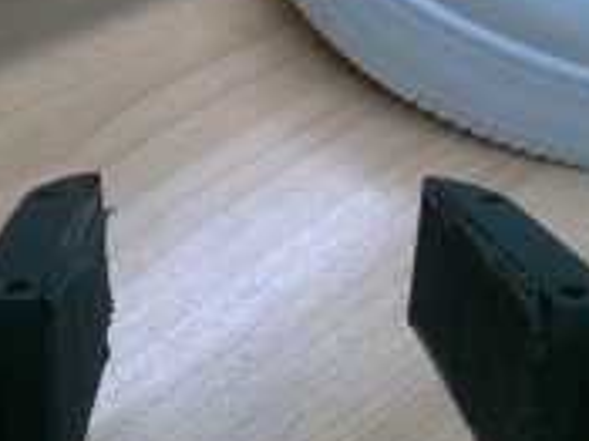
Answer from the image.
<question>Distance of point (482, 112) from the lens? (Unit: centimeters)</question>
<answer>about 19.7 cm</answer>
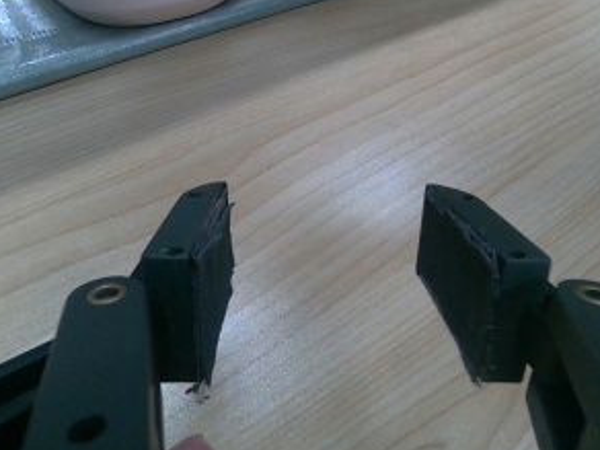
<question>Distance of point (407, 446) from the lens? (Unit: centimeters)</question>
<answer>about 13.8 cm</answer>
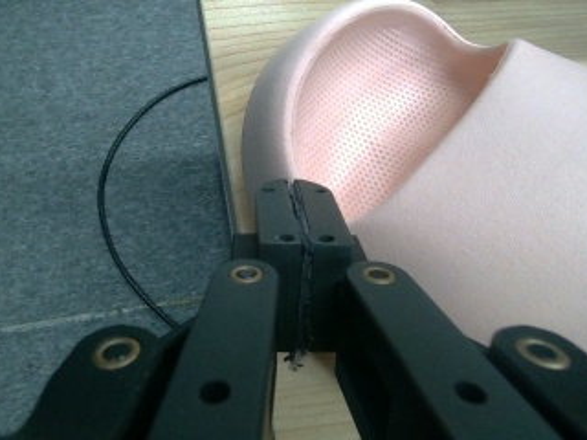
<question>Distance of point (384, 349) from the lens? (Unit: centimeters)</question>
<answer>about 6.3 cm</answer>
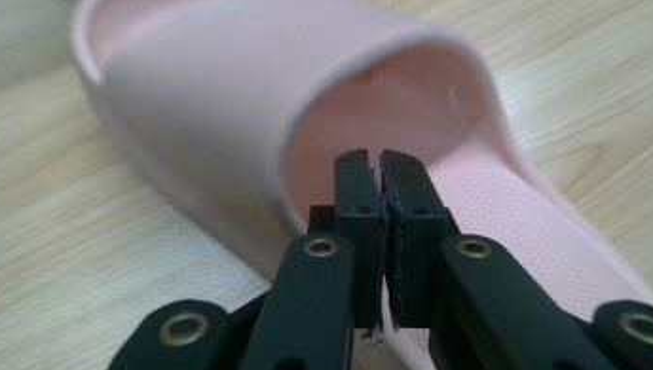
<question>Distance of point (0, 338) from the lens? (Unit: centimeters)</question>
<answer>about 14.8 cm</answer>
